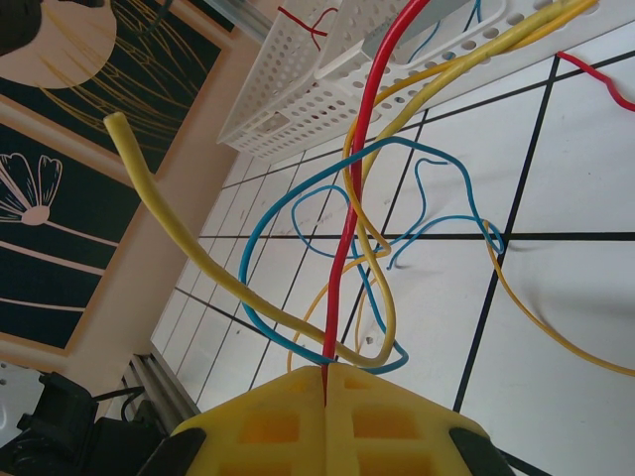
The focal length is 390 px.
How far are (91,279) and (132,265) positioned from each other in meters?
0.071

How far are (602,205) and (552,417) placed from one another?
0.308ft

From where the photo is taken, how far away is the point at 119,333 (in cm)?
71.6

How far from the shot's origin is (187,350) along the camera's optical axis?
1.675 feet

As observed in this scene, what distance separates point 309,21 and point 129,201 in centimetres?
44.8

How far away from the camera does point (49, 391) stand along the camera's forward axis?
0.382 meters

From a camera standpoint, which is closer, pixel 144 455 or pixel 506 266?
pixel 506 266

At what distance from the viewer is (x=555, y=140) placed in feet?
0.674

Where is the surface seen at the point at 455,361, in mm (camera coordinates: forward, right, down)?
(196, 70, 60)

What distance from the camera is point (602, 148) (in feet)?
0.600

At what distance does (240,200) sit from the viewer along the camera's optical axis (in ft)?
1.997

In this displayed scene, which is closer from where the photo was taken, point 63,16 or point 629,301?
point 629,301

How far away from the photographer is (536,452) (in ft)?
0.495

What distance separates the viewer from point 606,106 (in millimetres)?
190

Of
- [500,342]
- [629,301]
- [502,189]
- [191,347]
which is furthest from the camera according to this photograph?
[191,347]

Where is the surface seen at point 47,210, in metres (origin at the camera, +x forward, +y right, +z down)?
(0.661, -0.460, -0.054)

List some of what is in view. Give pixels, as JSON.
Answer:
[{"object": "red cable", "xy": [351, 219]}, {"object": "blue cable", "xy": [270, 213]}, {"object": "yellow cable", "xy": [189, 248]}]

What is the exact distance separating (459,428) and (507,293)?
0.476 ft
